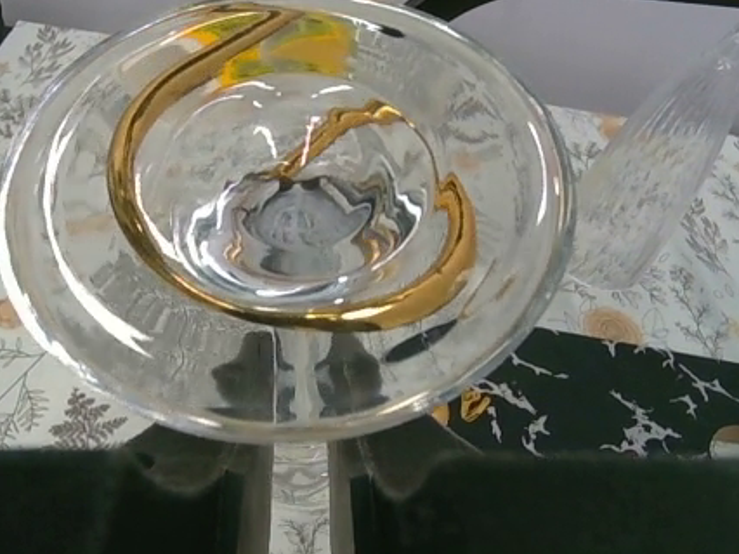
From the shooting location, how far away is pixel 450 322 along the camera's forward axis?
78 mm

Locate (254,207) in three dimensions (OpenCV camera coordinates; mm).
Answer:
(-15, -9, 84)

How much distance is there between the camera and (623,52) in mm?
614

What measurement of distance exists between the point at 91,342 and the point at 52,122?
3.2cm

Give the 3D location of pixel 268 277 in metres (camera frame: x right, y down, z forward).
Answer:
(-0.012, 0.000, 0.078)

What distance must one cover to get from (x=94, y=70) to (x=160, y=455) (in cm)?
5.3

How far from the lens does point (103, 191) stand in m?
0.081

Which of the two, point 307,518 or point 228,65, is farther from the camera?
point 307,518

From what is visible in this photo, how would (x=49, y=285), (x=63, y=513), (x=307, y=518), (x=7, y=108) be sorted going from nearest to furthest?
(x=63, y=513), (x=49, y=285), (x=307, y=518), (x=7, y=108)

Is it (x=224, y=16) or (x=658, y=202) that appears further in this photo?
(x=658, y=202)

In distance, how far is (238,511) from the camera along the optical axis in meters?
0.044

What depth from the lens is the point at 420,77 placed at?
96 mm

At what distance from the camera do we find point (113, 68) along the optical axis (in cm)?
9.2

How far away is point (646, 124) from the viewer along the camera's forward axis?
0.320m

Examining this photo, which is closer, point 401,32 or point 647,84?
point 401,32

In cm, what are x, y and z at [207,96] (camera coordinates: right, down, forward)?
(-2.3, -2.6, 9.5)

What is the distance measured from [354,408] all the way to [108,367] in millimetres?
26

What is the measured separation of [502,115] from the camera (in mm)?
90

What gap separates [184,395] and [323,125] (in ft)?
0.142

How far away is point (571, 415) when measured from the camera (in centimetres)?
37.4

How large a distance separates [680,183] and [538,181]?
0.270 metres

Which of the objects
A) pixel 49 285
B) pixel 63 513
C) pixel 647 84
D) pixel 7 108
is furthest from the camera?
pixel 647 84
